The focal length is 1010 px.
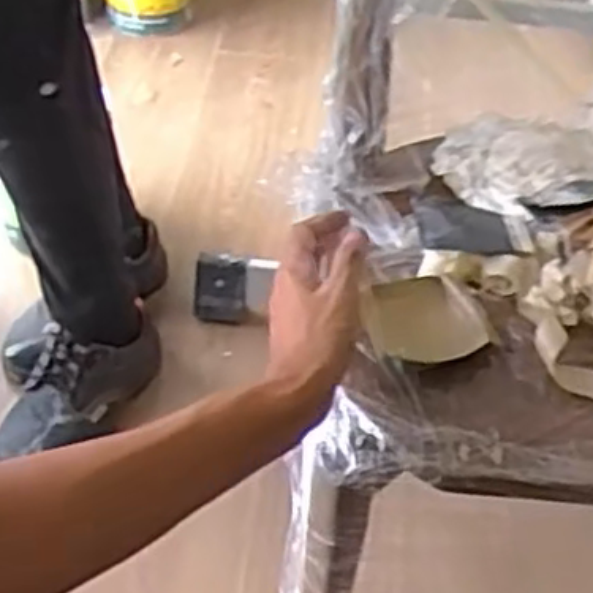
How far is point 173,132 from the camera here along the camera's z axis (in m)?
1.70

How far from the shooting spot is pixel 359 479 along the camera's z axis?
741 mm

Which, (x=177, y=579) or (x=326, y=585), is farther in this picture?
(x=177, y=579)

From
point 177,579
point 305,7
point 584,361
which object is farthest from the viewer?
point 305,7

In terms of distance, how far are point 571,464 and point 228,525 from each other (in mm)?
482

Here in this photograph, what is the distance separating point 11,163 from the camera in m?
0.98

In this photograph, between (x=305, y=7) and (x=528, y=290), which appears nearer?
(x=528, y=290)

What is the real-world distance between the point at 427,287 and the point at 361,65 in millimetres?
212

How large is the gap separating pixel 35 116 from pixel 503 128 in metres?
0.46

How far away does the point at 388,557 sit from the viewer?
924mm

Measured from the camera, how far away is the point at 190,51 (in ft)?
5.96

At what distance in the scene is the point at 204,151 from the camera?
160.7 centimetres

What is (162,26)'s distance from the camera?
187.4cm

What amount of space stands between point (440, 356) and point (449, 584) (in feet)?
0.86

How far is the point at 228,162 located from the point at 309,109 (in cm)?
22.9

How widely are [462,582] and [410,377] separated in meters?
0.26

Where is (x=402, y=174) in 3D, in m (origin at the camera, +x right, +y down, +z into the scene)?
(0.102, -0.117, 0.968)

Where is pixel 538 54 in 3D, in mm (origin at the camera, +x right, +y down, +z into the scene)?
(292, -292, 1199)

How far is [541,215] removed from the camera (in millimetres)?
875

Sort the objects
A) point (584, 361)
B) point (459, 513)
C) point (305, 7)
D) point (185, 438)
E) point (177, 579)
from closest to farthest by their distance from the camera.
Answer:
1. point (185, 438)
2. point (584, 361)
3. point (459, 513)
4. point (177, 579)
5. point (305, 7)

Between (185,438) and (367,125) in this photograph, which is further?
(367,125)

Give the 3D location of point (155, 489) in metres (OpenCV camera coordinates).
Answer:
(-0.080, 0.110, 0.590)

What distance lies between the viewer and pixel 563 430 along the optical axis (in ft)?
2.45
